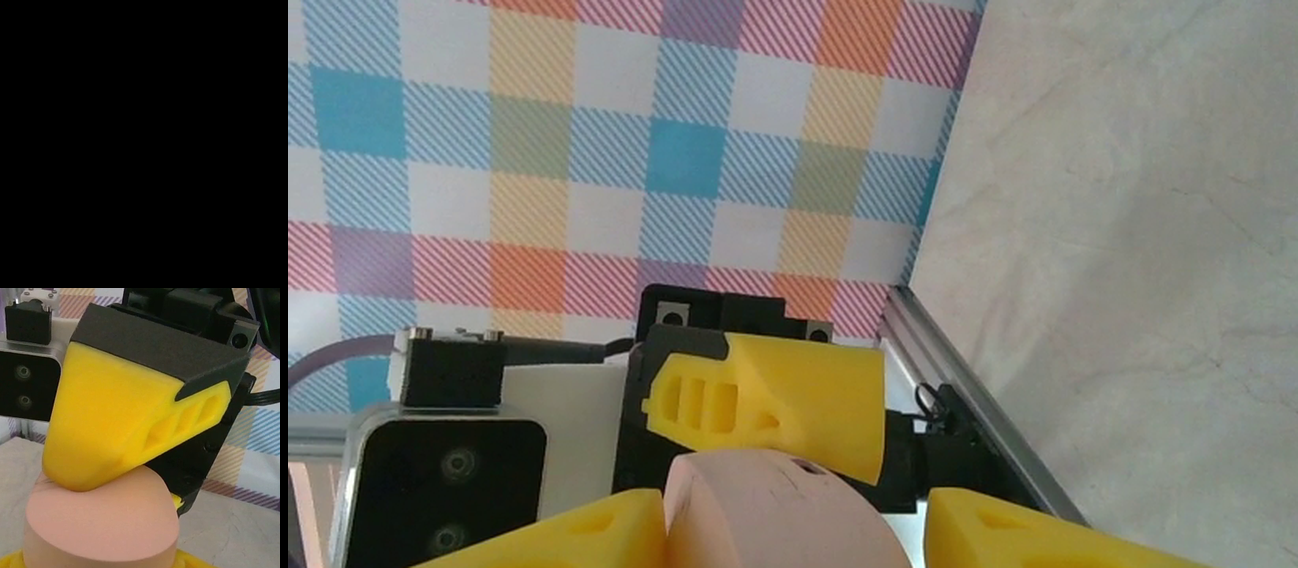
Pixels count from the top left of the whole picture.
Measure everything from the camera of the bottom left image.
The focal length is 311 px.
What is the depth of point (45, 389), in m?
0.167
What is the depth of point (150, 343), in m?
0.090
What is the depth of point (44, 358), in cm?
15.6
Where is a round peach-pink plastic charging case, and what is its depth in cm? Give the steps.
Pixel: (101, 532)
Endpoints: (24, 554), (176, 544)
Apparent size = √((176 - 24)² + (554 - 544)²) = 152 px
True size ≈ 3.5 cm
Distance = focal length × true size / apparent size = 311 × 3.5 / 152 = 7.2 cm
